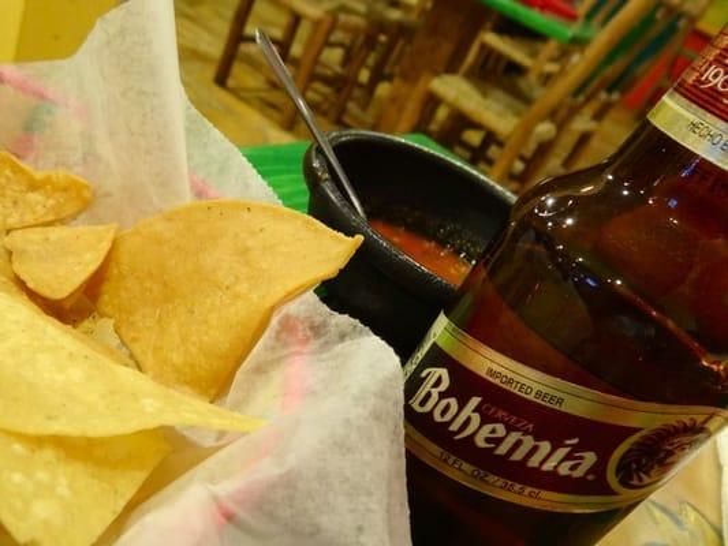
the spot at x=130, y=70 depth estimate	16.7 inches.
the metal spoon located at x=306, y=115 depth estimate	18.1 inches.
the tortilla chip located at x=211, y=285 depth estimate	15.5 inches.
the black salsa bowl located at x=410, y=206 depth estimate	19.5 inches.
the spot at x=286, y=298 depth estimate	14.8 inches.
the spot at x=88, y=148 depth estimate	17.4 inches.
